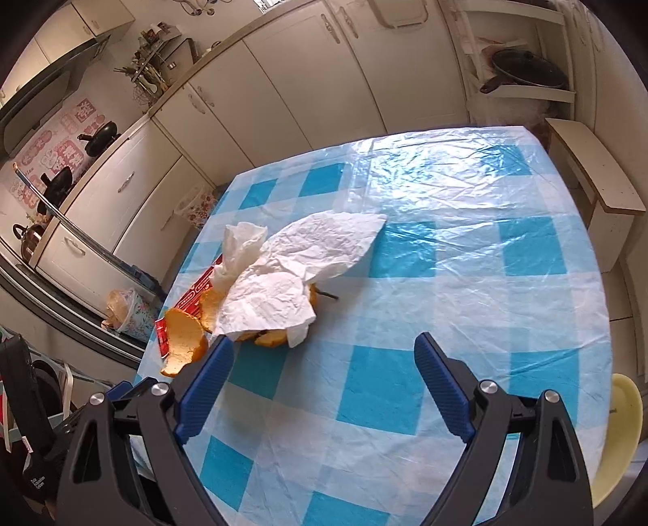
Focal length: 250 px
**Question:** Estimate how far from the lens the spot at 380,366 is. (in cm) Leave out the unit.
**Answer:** 15.7

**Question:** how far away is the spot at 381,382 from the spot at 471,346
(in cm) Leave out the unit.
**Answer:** 6.4

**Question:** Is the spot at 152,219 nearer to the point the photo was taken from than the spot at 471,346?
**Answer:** Nope

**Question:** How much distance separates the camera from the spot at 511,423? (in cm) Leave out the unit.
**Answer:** 5.4

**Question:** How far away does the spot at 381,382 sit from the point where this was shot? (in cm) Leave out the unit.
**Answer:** 15.0

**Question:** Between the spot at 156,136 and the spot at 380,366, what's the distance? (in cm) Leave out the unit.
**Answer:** 157.2

